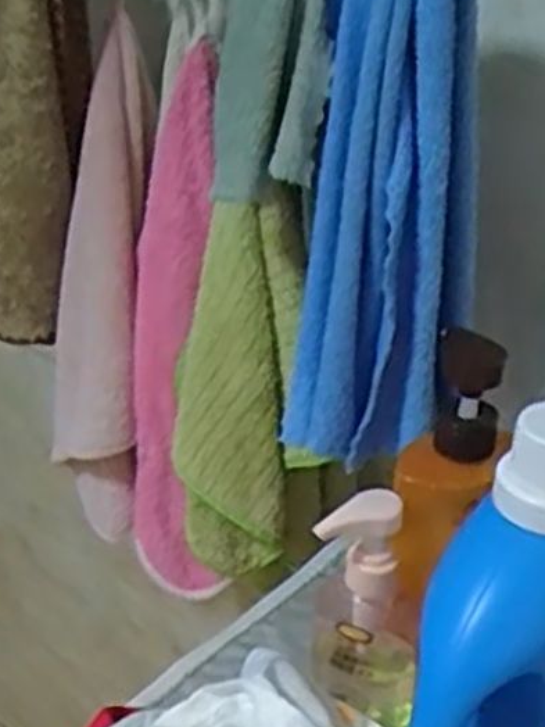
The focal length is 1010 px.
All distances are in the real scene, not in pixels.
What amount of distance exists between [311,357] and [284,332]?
9.9 centimetres

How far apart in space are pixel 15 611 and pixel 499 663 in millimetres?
1363

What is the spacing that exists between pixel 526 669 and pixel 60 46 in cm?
59.4

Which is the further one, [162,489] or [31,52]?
[162,489]

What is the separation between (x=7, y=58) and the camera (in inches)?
32.06

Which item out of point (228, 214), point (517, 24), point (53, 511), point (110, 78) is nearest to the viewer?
point (517, 24)

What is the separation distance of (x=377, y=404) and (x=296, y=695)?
23.6 cm

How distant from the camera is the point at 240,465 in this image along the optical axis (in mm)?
823

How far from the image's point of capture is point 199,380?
82.0 centimetres

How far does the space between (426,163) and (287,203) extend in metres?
0.152

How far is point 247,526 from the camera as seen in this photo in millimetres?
844

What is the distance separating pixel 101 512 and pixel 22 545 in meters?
0.626

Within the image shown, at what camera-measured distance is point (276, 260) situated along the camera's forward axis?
2.540 feet

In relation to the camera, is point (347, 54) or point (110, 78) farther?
point (110, 78)

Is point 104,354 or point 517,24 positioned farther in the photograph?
point 104,354

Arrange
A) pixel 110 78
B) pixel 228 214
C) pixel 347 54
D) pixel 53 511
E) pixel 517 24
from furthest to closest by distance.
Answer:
pixel 53 511
pixel 110 78
pixel 228 214
pixel 517 24
pixel 347 54

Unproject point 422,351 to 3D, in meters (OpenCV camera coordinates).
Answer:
(0.098, -0.007, 0.684)

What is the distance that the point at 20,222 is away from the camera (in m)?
0.895

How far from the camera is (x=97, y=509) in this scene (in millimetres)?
1022

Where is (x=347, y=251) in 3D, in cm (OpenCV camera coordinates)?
(4.6, -7.0, 65.2)

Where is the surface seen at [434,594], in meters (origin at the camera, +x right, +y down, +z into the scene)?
(0.087, 0.125, 0.552)

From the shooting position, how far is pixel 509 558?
54.2cm

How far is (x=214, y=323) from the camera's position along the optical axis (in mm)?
803
